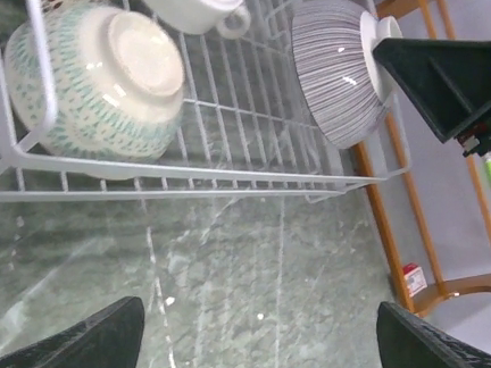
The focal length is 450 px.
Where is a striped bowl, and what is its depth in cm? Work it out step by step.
Location: (335, 33)
Opposite edges: (346, 0), (346, 148)
Size in pixels = 148 - 0 = 148 px
Physical size ≈ 10.2 cm
Distance from the camera = focal length × physical size / size in pixels = 450 × 10.2 / 148 = 31.0 cm
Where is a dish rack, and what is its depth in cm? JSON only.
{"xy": [249, 140], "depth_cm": 50.3}
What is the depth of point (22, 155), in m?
0.19
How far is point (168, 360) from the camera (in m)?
0.36
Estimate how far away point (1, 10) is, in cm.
31.4
